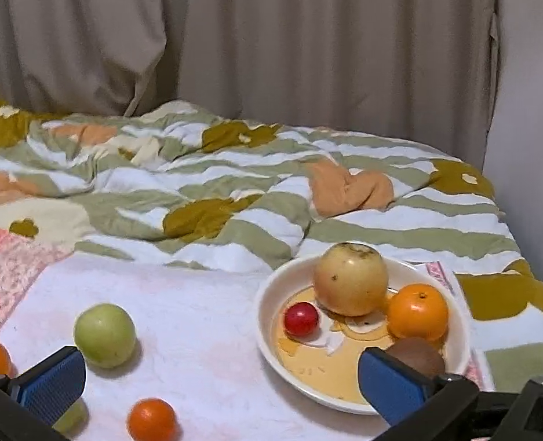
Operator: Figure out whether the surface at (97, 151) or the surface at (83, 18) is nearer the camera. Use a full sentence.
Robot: In the depth comparison of the surface at (83, 18) and the surface at (97, 151), the closer one is the surface at (97, 151).
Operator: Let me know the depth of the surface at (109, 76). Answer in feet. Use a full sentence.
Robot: The depth of the surface at (109, 76) is 4.5 ft.
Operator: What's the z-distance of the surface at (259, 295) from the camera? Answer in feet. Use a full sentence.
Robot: From the lens, the surface at (259, 295) is about 1.3 ft away.
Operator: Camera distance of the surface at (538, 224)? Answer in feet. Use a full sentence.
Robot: The z-distance from the camera to the surface at (538, 224) is 3.3 ft.
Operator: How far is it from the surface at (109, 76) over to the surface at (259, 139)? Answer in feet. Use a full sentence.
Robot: The straight-line distance between the surface at (109, 76) and the surface at (259, 139) is 1.9 ft.
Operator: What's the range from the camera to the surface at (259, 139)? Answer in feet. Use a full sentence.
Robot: The surface at (259, 139) is at a depth of 4.2 ft.
